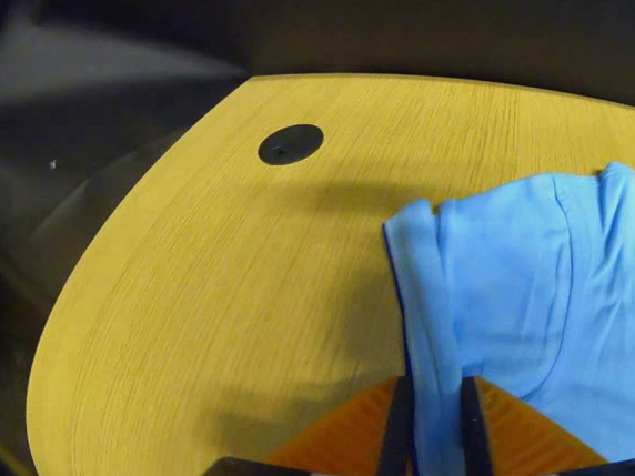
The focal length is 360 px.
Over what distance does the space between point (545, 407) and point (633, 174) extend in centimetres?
18.6

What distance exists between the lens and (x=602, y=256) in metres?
0.15

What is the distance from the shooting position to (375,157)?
0.24 m

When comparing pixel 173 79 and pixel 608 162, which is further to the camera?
pixel 173 79

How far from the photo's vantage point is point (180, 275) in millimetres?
212

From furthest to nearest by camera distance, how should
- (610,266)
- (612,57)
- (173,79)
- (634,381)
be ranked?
(173,79) > (612,57) > (610,266) > (634,381)

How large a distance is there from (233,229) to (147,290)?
0.08m

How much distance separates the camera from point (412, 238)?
0.18 m

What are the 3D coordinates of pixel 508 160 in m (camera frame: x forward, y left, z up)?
(0.204, -0.121, 0.059)

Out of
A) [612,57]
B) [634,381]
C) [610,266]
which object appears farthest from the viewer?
[612,57]

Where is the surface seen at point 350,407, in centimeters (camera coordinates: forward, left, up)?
(11.4, -0.7, -6.7)

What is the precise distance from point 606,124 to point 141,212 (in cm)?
38.4

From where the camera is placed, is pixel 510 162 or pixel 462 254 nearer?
pixel 462 254

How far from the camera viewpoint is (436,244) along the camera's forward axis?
0.586ft

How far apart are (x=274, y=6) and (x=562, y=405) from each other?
0.37 metres

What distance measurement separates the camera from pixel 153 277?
21.8 centimetres

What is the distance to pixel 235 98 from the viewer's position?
0.36 metres

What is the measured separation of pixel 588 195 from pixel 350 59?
24.9 centimetres

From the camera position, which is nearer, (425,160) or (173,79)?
(425,160)

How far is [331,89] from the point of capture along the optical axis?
1.036 feet

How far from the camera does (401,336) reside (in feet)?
0.51

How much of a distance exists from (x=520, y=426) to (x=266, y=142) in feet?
0.88

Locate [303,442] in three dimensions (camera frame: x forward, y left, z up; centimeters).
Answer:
(9.2, 1.0, -6.8)
